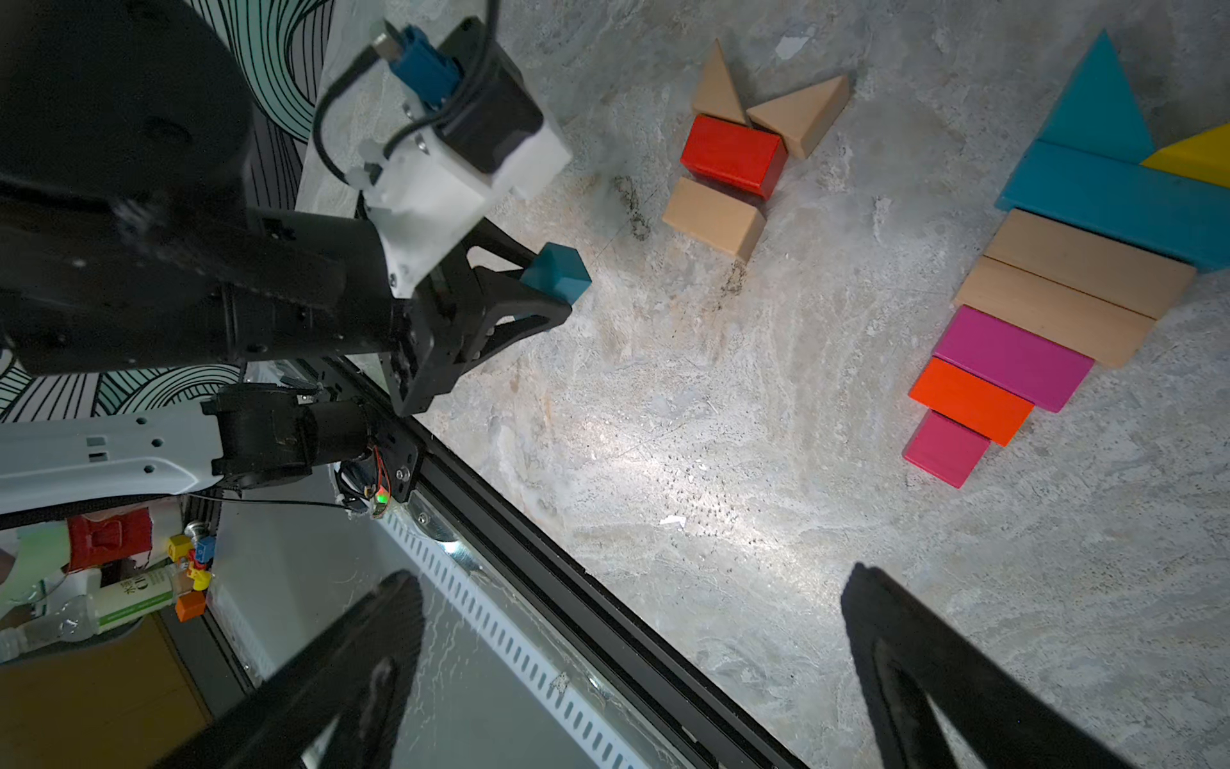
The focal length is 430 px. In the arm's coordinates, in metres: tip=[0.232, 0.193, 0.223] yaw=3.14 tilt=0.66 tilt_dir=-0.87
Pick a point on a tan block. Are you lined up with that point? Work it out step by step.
Tan block: at (712, 216)
Going straight down, the gripper lands at: (775, 468)
Offset right in the image ≈ -0.034 m
Offset up in the image ≈ 0.153 m
Image right, in the arm's axes = (cos(yaw), sin(yaw)) = (cos(3.14), sin(3.14)) = (-1.000, 0.002)
Image up, in the arm's axes = (-sin(yaw), cos(yaw)) = (-0.002, -1.000)
Move = offset right × image right + offset up × image up = -0.034 × (-1.000, 0.002) + 0.153 × (-0.002, -1.000) = (0.034, -0.153) m
Goal = tip + move = (0.232, 0.193) + (0.034, -0.153) = (0.266, 0.040) m
Length of the move = √(0.034² + (-0.153)²) = 0.157 m
Lined up (within 0.02 m)? 0.157 ≥ 0.02, so no
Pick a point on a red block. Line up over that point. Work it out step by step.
Red block: at (732, 154)
Going straight down, the gripper lands at: (775, 468)
Offset right in the image ≈ -0.021 m
Offset up in the image ≈ 0.189 m
Image right, in the arm's axes = (cos(yaw), sin(yaw)) = (cos(3.14), sin(3.14)) = (-1.000, 0.002)
Image up, in the arm's axes = (-sin(yaw), cos(yaw)) = (-0.002, -1.000)
Move = offset right × image right + offset up × image up = -0.021 × (-1.000, 0.002) + 0.189 × (-0.002, -1.000) = (0.021, -0.189) m
Goal = tip + move = (0.232, 0.193) + (0.021, -0.189) = (0.253, 0.004) m
Length of the move = √(0.021² + (-0.189)²) = 0.190 m
Already lined up (within 0.02 m)? 0.190 ≥ 0.02, so no
